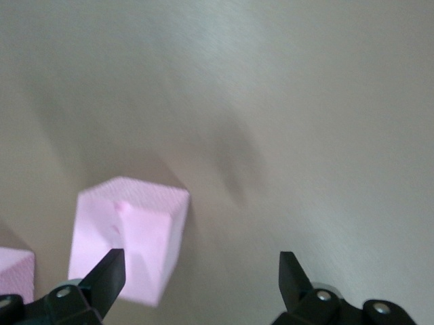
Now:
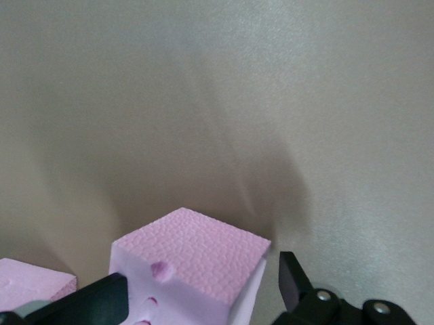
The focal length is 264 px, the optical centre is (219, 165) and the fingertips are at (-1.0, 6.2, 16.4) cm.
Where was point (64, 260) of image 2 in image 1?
[19, 236]
